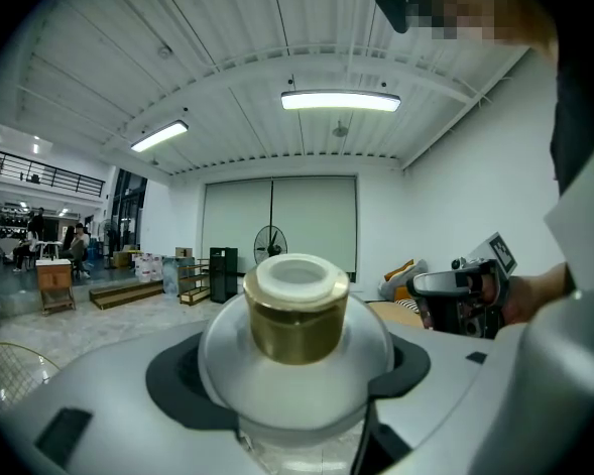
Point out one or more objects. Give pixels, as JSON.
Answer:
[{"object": "container", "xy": [298, 324]}]

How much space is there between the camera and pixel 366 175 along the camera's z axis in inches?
112.30

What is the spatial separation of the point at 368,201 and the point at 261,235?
2145 mm

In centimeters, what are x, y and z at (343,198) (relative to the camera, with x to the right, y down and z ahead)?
(96.9, -82.2, 307.2)

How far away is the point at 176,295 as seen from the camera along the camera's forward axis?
103.12 inches

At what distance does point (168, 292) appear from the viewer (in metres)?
2.642

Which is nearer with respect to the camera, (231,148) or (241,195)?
(231,148)

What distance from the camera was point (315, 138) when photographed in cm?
237.7

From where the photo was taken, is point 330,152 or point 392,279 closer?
point 392,279

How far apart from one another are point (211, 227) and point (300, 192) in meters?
2.275

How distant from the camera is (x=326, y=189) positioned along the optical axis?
3124 millimetres

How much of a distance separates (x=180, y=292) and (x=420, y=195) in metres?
5.030

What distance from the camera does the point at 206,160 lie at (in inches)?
115.31

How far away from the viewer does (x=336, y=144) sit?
99.19 inches

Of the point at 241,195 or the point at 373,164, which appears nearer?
the point at 373,164

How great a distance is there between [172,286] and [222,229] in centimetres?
171.3

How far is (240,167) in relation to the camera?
10.291ft

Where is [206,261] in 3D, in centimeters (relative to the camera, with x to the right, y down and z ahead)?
(-215.7, 57.4, 327.1)
